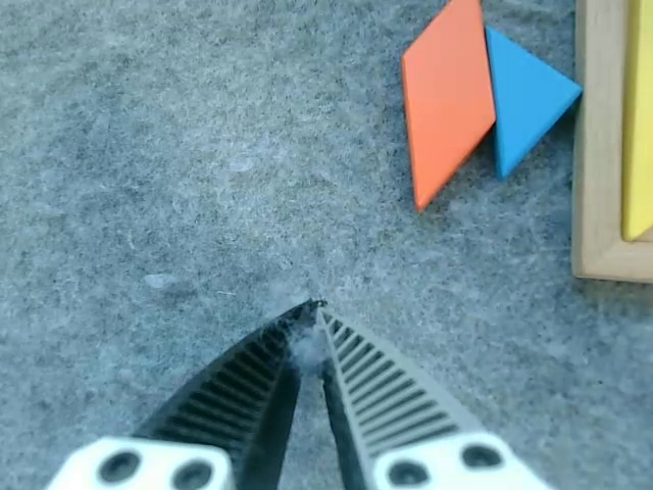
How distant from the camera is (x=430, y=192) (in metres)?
0.13

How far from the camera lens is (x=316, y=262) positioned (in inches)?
5.66

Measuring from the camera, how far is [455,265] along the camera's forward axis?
0.448 ft

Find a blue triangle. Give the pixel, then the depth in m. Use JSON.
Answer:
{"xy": [525, 97], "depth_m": 0.131}

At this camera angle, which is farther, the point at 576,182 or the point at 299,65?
the point at 299,65

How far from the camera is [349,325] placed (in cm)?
11.4

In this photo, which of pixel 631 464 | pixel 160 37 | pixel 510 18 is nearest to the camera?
pixel 631 464

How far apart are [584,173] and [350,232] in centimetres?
6.7

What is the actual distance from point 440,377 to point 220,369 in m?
0.07

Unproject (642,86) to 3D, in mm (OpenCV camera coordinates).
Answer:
(85, -43, 124)

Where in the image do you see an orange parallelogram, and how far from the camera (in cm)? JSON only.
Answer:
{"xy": [449, 97], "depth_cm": 13.5}

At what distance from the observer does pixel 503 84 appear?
0.13 meters

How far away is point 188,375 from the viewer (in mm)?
144

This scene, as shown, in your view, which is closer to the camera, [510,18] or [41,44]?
[510,18]

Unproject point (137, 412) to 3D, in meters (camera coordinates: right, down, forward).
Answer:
(-0.060, 0.053, 0.145)

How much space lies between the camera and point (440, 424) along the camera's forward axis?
83 millimetres

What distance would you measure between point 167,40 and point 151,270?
0.271ft

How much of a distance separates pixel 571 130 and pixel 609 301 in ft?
0.17

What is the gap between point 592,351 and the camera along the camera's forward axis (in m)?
0.13
